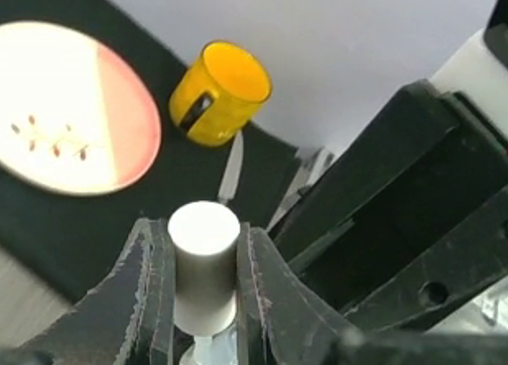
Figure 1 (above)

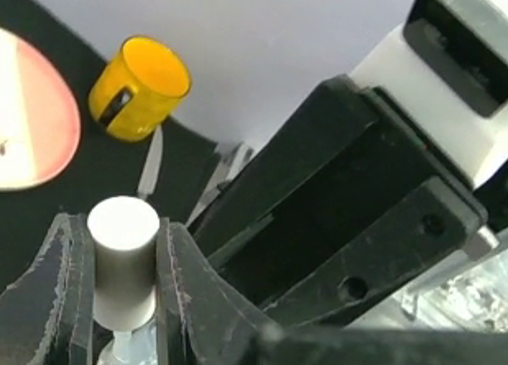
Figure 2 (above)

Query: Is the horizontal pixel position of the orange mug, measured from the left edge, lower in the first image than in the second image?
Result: no
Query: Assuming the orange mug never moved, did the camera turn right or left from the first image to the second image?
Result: right
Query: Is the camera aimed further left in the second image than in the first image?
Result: no
